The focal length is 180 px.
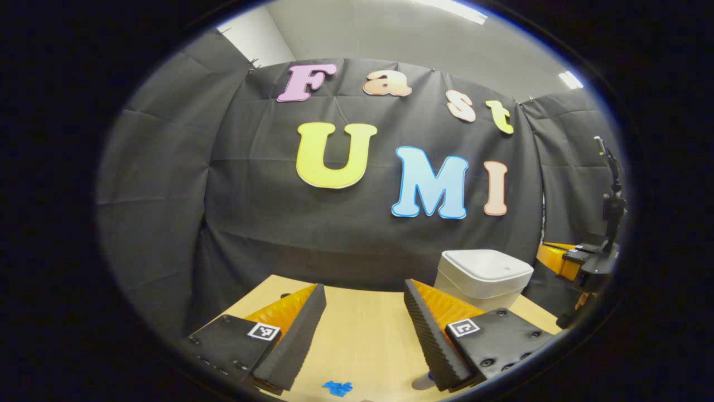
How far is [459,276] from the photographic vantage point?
32.6cm

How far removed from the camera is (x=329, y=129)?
27.11 inches

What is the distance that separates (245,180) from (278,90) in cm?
55.7

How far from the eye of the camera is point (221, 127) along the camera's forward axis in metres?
0.67

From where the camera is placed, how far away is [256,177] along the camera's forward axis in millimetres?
696

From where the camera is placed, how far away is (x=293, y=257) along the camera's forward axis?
0.72 m

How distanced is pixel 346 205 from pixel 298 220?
0.692 ft

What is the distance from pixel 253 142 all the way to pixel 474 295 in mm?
1002

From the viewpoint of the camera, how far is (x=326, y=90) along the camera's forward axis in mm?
665

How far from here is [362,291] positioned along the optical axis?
0.69 metres

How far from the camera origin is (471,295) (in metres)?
0.27

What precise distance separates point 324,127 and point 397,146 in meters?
0.32

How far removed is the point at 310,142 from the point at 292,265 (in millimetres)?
610

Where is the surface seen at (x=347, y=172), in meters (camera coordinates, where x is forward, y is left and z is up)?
(0.698, 0.036, 0.156)

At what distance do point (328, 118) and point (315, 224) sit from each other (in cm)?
52.0

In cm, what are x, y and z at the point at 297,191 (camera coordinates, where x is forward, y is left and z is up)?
(70.3, 24.1, 7.5)

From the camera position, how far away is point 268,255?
719 millimetres

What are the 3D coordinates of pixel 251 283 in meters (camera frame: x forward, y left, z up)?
(0.727, 0.541, -0.444)
